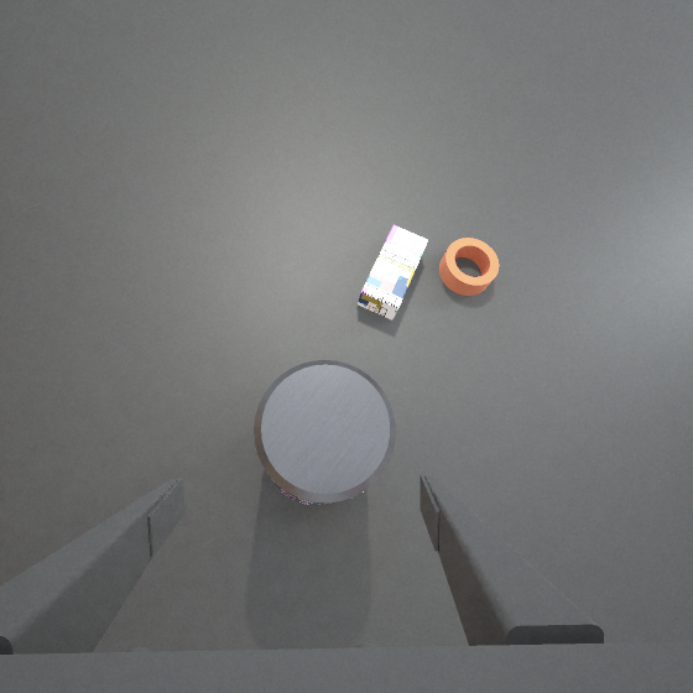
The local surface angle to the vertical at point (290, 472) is 90 deg.
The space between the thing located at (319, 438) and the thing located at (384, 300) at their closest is 90 mm.
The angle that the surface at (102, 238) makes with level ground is 0 deg.
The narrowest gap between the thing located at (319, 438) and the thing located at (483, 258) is 149 mm.
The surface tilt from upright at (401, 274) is 90 deg.
